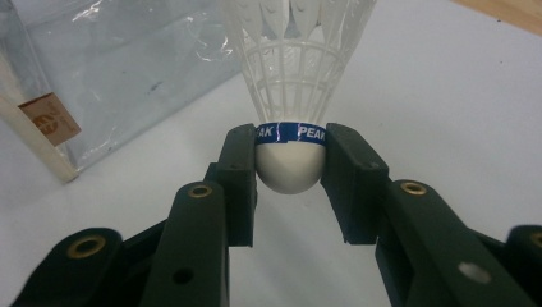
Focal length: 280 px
what is distance between the surface at (127, 59) and the white shuttlecock seen at (290, 82)
(Unit: cm)
approximately 20.8cm
Can you measure the surface at (193, 154) to the surface at (430, 225) in cm?
approximately 16.0cm
Length of the straight line joining the surface at (92, 157) and the surface at (143, 164) in cm?
approximately 3.8cm
